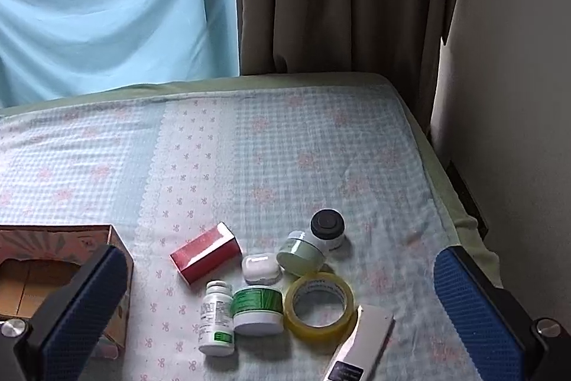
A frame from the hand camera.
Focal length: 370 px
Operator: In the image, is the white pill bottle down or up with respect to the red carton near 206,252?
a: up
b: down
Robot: b: down
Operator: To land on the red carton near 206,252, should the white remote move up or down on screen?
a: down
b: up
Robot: b: up
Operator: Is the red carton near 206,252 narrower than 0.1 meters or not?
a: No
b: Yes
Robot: b: Yes
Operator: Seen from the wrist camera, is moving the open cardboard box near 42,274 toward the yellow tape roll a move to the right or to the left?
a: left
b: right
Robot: b: right
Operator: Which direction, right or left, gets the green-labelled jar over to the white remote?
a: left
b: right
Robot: b: right
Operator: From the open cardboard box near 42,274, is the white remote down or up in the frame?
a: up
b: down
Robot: b: down
